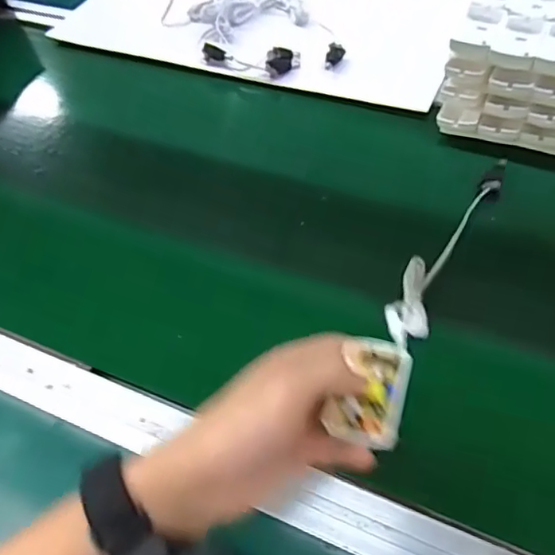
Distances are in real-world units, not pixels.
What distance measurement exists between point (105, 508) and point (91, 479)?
0.059 ft

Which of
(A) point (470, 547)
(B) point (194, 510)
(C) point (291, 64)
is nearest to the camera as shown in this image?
(B) point (194, 510)

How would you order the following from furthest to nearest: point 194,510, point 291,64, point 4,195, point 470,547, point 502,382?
point 4,195
point 291,64
point 502,382
point 470,547
point 194,510

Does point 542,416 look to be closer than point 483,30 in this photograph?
Yes

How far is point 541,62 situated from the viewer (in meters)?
0.503

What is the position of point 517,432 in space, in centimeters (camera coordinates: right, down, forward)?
(20.6, 13.4, 47.4)

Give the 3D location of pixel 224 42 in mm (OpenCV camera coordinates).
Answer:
(-64, -283, 698)

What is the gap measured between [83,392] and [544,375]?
383 millimetres

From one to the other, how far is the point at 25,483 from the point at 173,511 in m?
0.187

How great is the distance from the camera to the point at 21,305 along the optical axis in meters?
0.868

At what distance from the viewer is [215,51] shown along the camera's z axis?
68.5 centimetres

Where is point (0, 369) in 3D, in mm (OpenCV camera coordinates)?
(-224, 75, 464)

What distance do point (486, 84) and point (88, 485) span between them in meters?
0.475

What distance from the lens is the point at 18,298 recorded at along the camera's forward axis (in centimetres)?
86.0

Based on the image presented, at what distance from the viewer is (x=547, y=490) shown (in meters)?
0.442

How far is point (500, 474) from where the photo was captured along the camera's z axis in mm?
469

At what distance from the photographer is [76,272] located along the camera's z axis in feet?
2.898

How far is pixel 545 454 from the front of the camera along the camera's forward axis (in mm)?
453

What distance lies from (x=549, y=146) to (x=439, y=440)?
0.962ft

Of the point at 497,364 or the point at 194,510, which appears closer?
the point at 194,510

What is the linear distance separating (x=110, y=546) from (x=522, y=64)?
1.646ft

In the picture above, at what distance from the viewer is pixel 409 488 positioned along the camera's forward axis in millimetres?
499

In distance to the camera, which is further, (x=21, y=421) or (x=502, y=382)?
(x=502, y=382)
